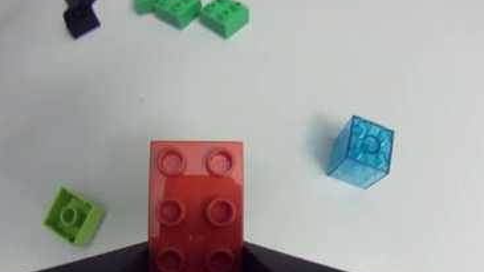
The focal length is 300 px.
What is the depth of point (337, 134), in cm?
20.7
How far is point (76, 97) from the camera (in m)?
0.24
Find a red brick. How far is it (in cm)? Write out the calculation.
Pixel: (196, 232)
Edges: (147, 233), (243, 233)
Size in pixels = 243 - 147 = 96 px
Actual size ≈ 3.1 cm
Distance from the camera = focal length × actual size / size in pixels = 300 × 3.1 / 96 = 9.7 cm
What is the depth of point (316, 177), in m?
0.20
